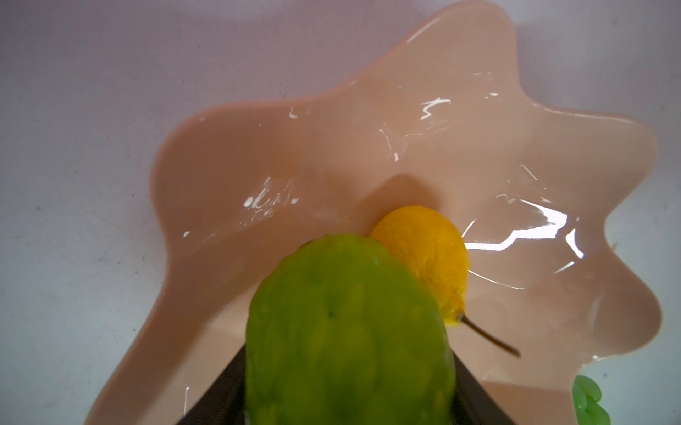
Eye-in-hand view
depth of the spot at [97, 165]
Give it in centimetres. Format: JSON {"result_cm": 11.3}
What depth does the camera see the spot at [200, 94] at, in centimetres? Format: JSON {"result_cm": 11.6}
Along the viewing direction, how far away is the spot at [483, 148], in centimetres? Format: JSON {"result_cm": 10.4}
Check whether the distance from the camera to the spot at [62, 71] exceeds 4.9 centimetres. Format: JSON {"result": true}
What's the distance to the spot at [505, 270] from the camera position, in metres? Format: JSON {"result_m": 0.145}
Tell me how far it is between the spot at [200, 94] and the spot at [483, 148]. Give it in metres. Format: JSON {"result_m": 0.135}
